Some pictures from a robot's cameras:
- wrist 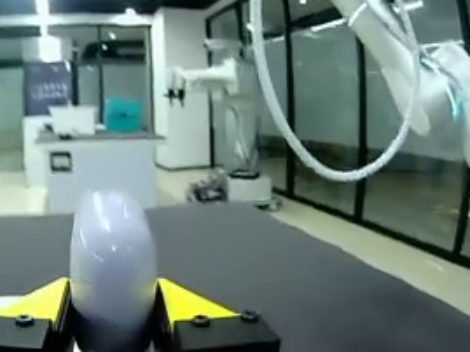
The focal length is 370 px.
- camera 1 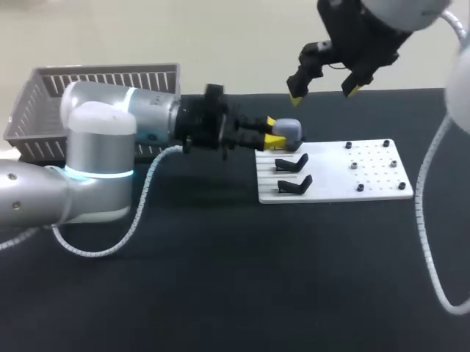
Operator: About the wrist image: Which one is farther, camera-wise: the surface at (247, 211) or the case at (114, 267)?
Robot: The surface at (247, 211)
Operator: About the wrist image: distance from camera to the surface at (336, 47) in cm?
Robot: 297.5 centimetres
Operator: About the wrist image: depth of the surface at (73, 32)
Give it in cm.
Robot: 410.6 centimetres
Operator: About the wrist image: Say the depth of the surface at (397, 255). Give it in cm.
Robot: 223.3 centimetres
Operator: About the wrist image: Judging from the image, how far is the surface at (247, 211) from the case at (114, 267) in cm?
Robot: 69.5 centimetres
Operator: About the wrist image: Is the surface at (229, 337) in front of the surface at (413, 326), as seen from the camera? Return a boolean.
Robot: True
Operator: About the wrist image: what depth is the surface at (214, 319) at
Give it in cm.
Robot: 8.7 centimetres
